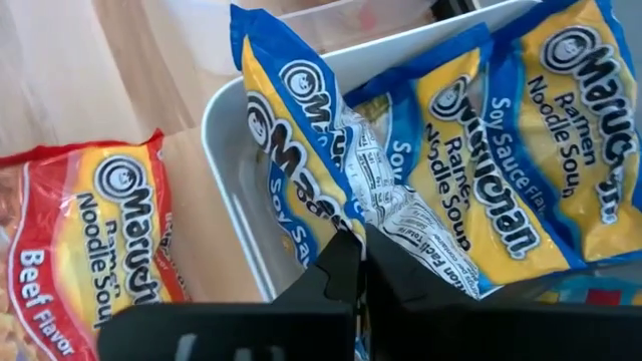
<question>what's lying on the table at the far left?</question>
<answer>a pack of beef flavor ramen</answer>
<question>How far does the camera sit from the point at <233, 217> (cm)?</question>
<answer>12.5</answer>
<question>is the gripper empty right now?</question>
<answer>no, it's holding a crinkled packet.</answer>
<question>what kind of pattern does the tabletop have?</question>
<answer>it has a light wood grain pattern.</answer>
